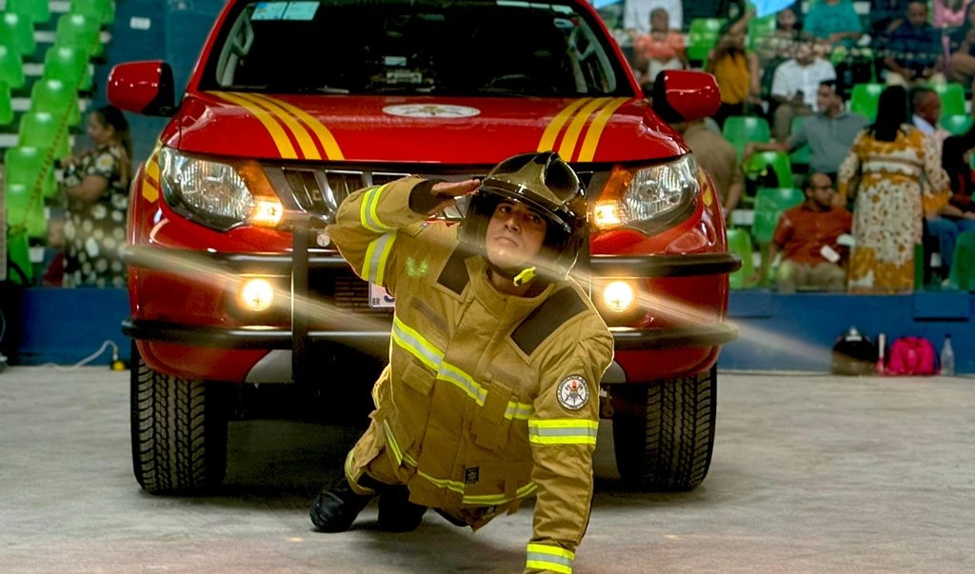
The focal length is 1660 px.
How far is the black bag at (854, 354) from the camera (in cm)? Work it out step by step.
Edge pixels: (854, 326), (854, 375)
Actual size ≈ 28.1 cm
Size in the image = 375 - 326 = 49 px
Depth = focal length × actual size / size in the image = 1660 × 28.1 / 49 = 952.0 cm
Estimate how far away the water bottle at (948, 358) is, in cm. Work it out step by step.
Edge pixels: (947, 335), (947, 375)
Actual size ≈ 23.3 cm
Size in the image = 375 - 335 = 40 px
Depth = focal length × actual size / size in the image = 1660 × 23.3 / 40 = 967.0 cm
